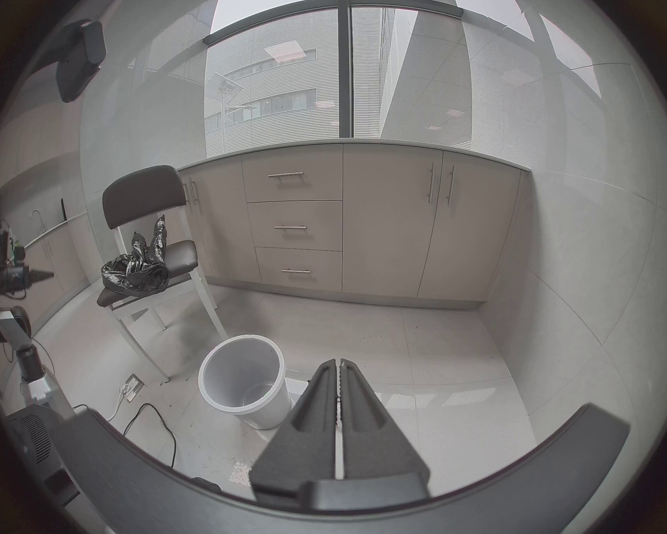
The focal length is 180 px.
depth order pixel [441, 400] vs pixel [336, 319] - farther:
pixel [336, 319]
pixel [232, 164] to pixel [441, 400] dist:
1.272 metres
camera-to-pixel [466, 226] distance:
0.635 metres
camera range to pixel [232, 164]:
0.685 metres
